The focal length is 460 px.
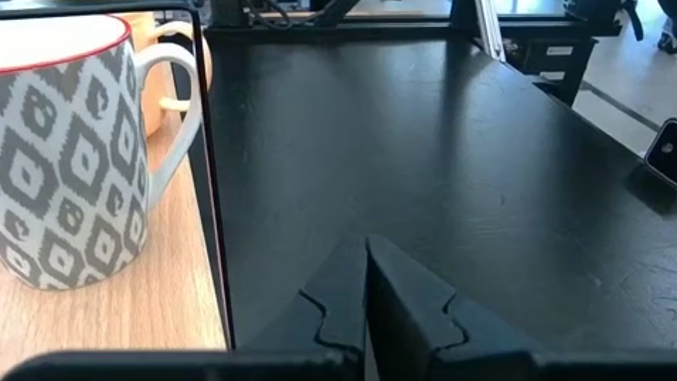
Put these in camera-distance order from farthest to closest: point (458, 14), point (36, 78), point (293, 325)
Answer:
point (458, 14), point (36, 78), point (293, 325)

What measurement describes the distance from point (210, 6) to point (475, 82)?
0.388 meters

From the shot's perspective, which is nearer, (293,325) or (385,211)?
(293,325)

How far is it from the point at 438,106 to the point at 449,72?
0.112 metres

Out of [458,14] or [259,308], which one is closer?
[259,308]

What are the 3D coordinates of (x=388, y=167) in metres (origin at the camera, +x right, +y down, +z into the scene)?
(0.042, -0.019, 0.387)

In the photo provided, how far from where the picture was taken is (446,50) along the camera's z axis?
66.1 cm

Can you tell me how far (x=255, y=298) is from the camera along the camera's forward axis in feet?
0.847

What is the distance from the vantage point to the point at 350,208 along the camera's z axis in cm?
33.5

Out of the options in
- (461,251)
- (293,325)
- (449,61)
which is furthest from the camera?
(449,61)

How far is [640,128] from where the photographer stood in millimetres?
2455

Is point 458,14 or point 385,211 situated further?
point 458,14

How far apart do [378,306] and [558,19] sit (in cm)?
83.7

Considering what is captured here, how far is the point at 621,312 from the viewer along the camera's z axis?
263 millimetres

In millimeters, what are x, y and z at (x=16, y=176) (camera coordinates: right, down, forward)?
(-117, -5, 162)

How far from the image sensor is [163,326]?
192 millimetres

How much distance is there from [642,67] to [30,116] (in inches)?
157.66

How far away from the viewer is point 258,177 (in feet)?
1.199

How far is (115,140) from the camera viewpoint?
7.14 inches

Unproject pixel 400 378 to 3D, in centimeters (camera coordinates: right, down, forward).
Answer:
(1.0, 3.1, 7.6)

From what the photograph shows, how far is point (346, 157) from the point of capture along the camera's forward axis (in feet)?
1.305

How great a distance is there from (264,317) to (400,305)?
0.187 meters

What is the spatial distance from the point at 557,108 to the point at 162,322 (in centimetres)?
46.2
